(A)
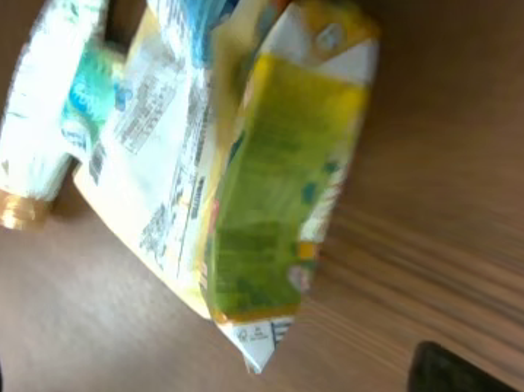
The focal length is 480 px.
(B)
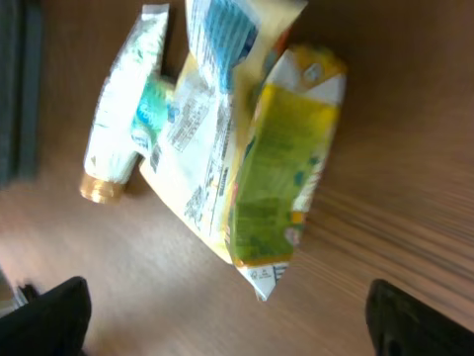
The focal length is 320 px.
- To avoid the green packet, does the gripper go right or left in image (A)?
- right
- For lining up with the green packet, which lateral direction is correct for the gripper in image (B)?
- left
